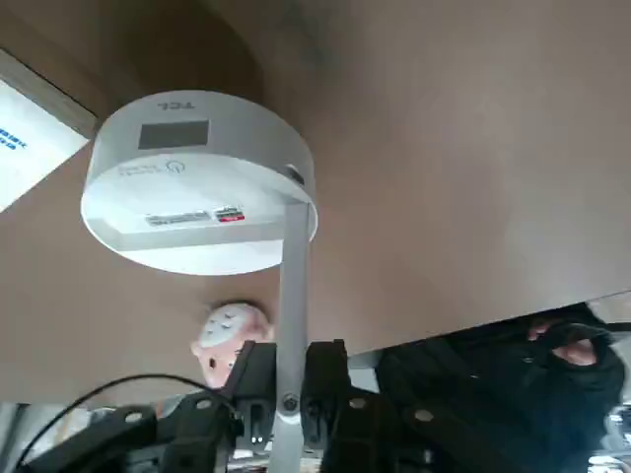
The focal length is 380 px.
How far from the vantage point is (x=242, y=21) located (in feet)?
0.603

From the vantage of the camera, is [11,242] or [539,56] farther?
[11,242]

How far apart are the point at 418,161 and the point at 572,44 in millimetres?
105

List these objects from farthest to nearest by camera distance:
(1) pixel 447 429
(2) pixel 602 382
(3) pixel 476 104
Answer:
(2) pixel 602 382
(3) pixel 476 104
(1) pixel 447 429

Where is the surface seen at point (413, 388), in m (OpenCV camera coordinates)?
(0.220, 0.344, 0.880)

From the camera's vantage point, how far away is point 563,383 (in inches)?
30.33

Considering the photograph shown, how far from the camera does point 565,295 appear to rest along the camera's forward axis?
46.6cm

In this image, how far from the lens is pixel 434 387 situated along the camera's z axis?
85.5cm

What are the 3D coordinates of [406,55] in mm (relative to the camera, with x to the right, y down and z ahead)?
(47, -99, 203)

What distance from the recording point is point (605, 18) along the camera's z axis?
0.630 feet

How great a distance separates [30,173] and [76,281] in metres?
0.175

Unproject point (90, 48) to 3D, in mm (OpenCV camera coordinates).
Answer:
(-115, -97, 191)

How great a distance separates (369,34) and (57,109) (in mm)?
171

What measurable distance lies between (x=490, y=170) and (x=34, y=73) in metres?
0.289

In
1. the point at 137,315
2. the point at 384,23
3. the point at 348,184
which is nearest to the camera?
the point at 384,23

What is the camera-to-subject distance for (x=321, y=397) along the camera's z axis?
11.1cm

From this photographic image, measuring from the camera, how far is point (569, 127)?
0.249m

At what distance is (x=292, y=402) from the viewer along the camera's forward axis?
4.91 inches

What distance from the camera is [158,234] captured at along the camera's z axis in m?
0.189

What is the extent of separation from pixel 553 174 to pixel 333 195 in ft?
0.548

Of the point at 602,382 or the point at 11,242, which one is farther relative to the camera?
the point at 602,382

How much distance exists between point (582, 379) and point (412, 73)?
2.701ft

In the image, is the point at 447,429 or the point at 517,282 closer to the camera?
the point at 447,429
